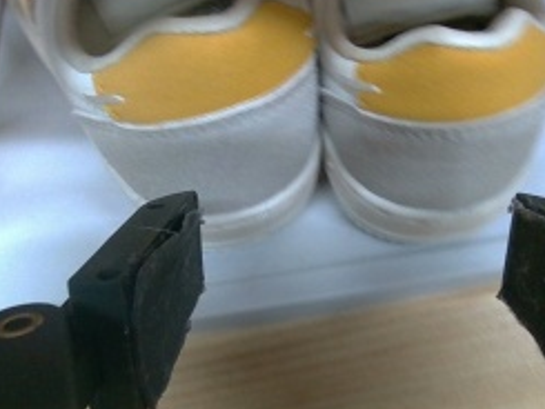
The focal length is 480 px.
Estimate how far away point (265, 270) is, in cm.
13.9
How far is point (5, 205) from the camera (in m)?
0.142
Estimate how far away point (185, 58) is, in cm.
9.0
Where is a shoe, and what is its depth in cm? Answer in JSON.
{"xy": [145, 58], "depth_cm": 9.0}
